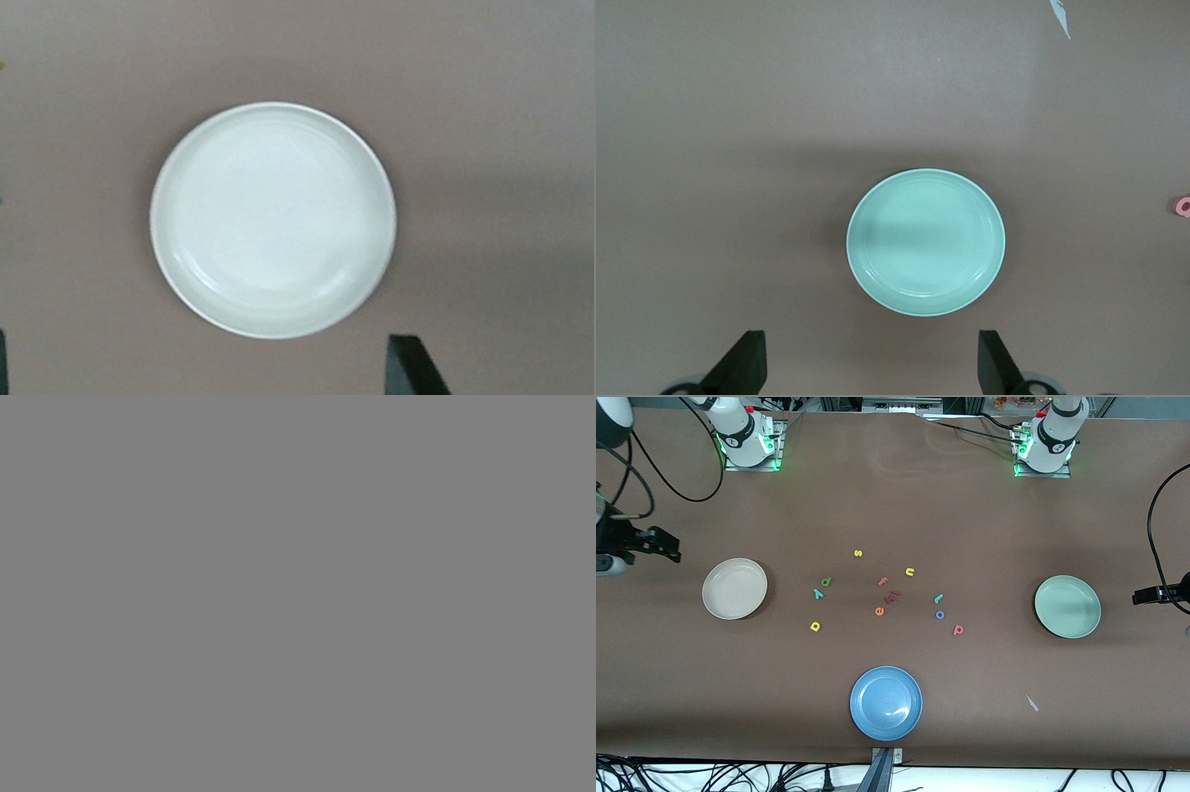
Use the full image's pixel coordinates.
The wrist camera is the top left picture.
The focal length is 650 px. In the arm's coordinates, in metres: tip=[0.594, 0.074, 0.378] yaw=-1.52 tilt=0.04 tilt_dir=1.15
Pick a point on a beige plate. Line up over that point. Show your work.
Beige plate: pixel (273, 220)
Where the gripper would land: (244, 143)
Gap right in the image ≈ 0.023 m
Gap up in the image ≈ -0.067 m
Image right, in the arm's axes = (cos(yaw), sin(yaw)) = (cos(-1.52), sin(-1.52)) = (0.051, -0.999)
Image up, in the arm's axes = (-sin(yaw), cos(yaw)) = (0.999, 0.051)
Move = gap right × image right + gap up × image up = 0.023 × (0.051, -0.999) + (-0.067) × (0.999, 0.051) = (-0.066, -0.026) m
New position = tip + move = (0.594, 0.074) + (-0.066, -0.026) = (0.528, 0.048) m
Length of the move = √((-0.066)² + (-0.026)²) = 0.071 m
Lined up to begin with (within 0.02 m)? 0.071 ≥ 0.02, so no
